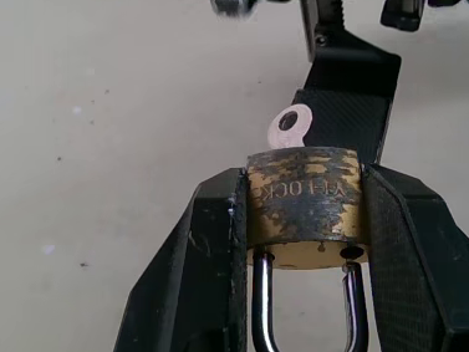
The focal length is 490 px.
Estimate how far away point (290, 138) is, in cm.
12.9
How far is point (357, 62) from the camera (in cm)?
15.3
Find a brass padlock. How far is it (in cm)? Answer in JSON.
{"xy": [305, 192], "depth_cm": 9.3}
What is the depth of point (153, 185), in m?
0.240
